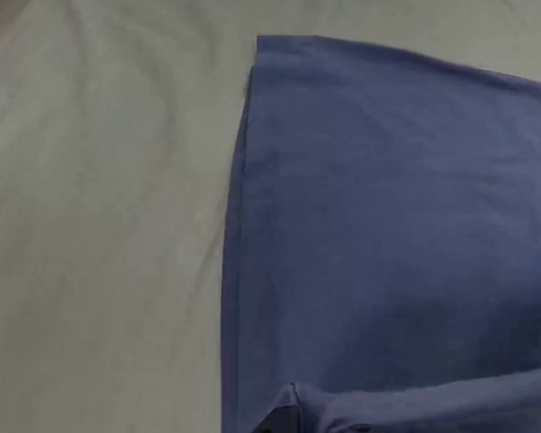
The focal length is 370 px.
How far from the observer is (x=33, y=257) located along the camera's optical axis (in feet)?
0.679

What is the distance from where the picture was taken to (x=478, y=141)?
0.275 meters

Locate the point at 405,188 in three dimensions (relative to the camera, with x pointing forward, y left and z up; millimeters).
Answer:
(243, -92, 20)

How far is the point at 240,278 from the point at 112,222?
0.295 ft

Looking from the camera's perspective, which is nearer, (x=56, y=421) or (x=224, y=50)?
(x=56, y=421)

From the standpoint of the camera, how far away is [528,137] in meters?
0.286

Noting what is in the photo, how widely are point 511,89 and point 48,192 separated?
1.418 ft

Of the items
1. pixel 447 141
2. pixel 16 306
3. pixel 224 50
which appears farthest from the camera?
pixel 224 50

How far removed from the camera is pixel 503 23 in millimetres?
423

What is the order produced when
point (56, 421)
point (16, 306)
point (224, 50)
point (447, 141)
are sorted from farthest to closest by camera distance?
point (224, 50)
point (447, 141)
point (16, 306)
point (56, 421)

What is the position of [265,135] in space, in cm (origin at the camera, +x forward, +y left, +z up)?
(26.2, 0.4, 5.7)

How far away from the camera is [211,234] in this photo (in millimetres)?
218

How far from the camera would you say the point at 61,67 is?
0.313 meters

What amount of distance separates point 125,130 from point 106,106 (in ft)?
0.126

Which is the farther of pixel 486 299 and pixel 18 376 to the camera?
pixel 486 299

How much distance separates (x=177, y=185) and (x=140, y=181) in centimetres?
2.6

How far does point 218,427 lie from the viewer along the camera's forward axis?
16.0cm

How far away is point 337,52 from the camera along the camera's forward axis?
0.326 m

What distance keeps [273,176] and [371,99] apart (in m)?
0.118

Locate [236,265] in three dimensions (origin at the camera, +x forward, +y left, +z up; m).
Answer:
(0.208, 0.020, -0.027)

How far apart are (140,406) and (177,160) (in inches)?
6.16

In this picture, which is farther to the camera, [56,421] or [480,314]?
[480,314]

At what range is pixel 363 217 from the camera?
22.8cm
